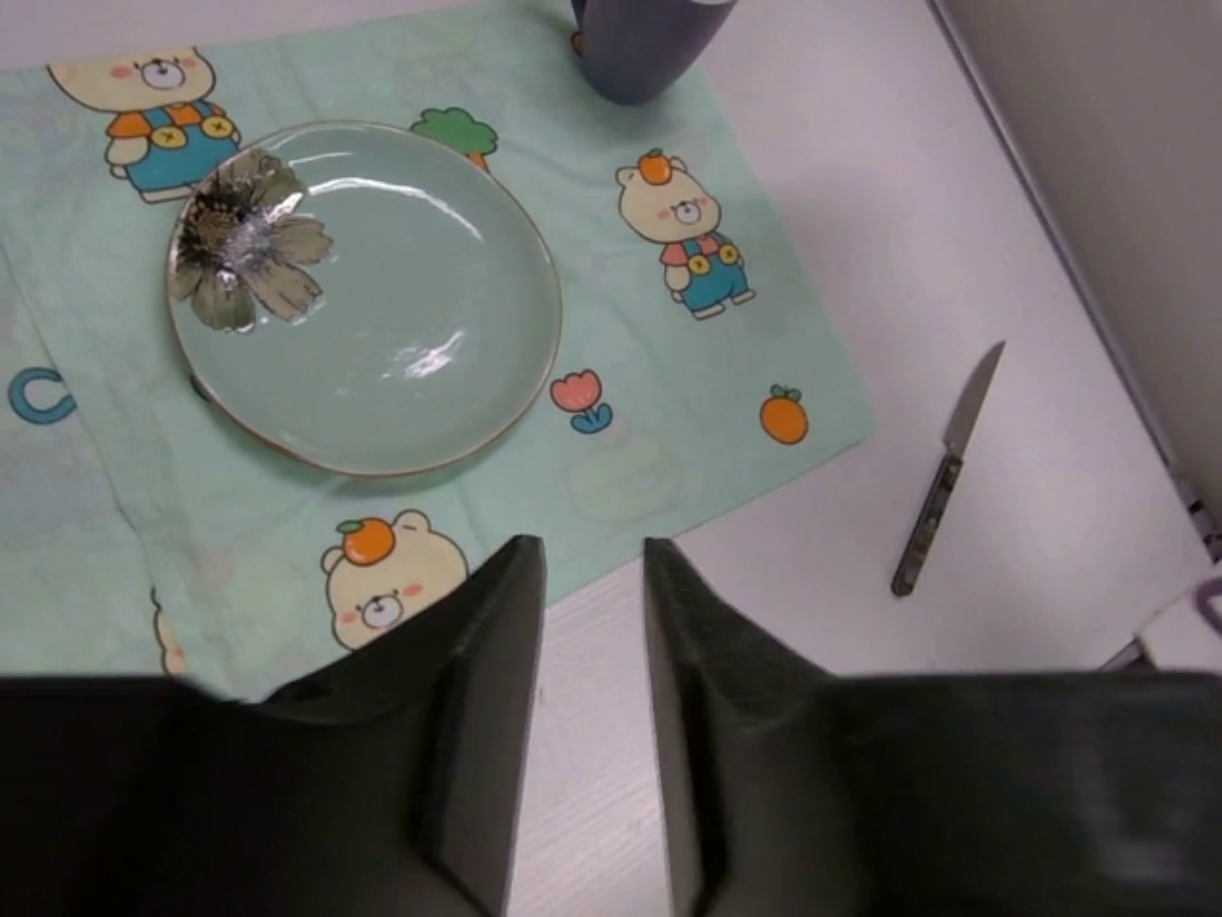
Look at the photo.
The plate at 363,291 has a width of 0.20 metres.
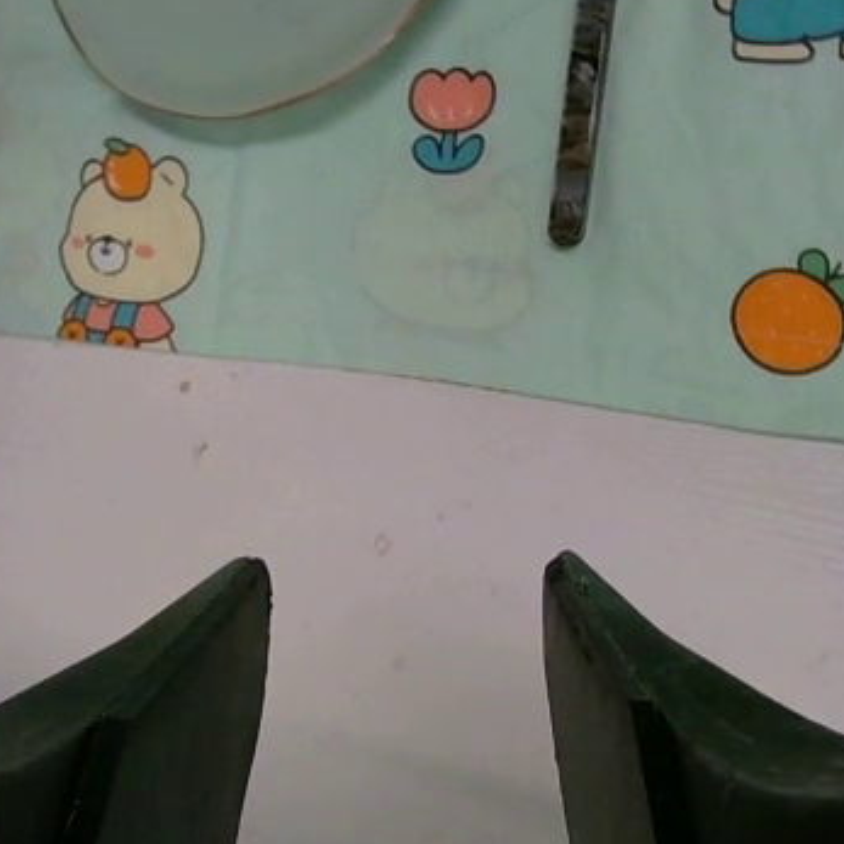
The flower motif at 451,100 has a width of 0.03 metres.
